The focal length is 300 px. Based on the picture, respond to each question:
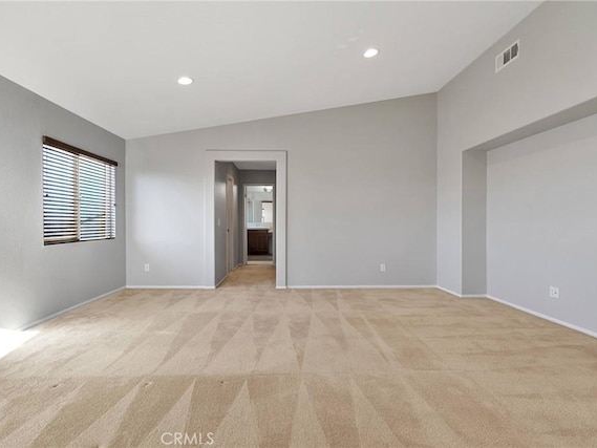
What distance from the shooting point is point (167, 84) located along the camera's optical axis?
129 inches

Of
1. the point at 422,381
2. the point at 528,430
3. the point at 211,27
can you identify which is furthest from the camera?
the point at 211,27

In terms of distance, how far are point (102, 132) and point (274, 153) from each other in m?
2.50

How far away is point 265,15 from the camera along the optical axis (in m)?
2.47

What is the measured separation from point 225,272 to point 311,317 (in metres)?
2.81

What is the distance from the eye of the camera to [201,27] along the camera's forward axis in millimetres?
2466

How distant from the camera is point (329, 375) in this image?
2133mm

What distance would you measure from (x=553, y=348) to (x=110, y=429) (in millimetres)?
3370

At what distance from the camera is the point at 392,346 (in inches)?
104

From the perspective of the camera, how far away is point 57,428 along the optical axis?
1550 mm

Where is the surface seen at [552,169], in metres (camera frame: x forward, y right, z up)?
(3.42, 2.84, 0.61)

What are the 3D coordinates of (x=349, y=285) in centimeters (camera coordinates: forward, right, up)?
(495, 84, -102)

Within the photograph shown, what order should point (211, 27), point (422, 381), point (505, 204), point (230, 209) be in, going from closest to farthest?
point (422, 381) < point (211, 27) < point (505, 204) < point (230, 209)

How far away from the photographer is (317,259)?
4950mm

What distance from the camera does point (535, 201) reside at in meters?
3.63

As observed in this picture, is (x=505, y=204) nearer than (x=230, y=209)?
Yes

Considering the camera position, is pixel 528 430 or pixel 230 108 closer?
pixel 528 430

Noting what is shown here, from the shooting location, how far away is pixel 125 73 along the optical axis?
2.93 meters

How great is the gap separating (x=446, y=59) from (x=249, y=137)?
9.73ft

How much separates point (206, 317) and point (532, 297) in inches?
152

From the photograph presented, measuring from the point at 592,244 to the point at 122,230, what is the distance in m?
5.91

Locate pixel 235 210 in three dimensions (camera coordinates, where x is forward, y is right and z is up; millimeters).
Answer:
(7169, -1521, 328)

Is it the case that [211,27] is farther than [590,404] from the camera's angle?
Yes
